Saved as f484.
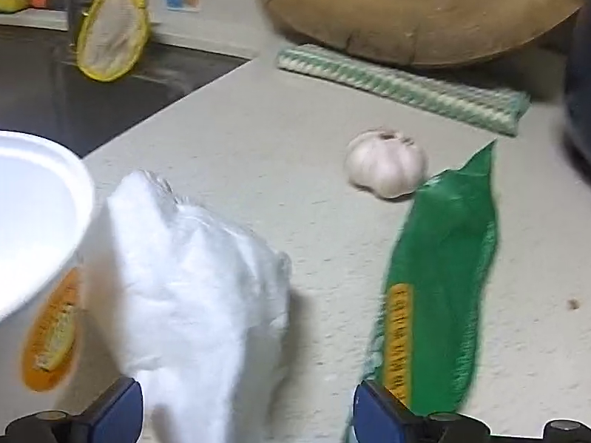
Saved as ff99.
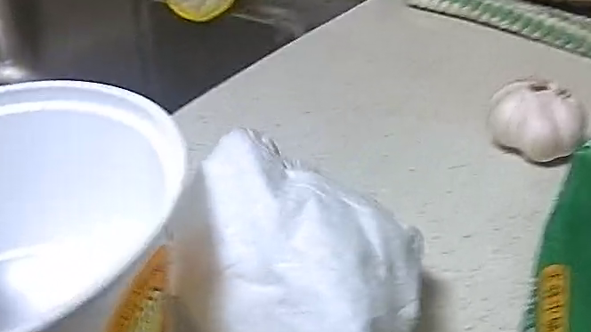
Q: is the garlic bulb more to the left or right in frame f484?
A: right
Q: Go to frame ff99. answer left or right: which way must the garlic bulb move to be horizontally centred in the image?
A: left
